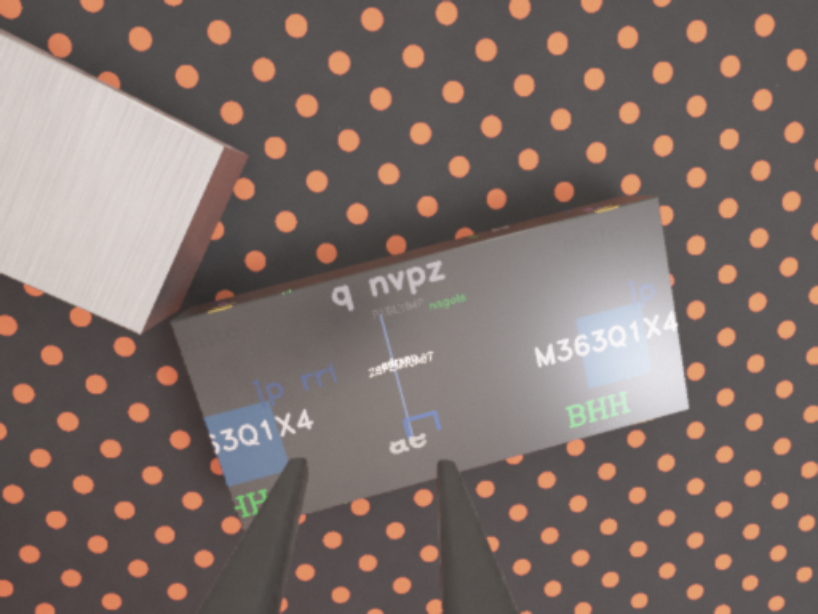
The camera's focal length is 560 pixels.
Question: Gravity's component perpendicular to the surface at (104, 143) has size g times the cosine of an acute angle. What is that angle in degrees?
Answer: 0 deg

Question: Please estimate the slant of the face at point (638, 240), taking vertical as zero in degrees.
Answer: 90 deg

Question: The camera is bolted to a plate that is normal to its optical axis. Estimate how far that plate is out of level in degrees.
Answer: 12 deg

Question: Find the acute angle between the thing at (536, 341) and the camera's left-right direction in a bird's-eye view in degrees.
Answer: 14 deg

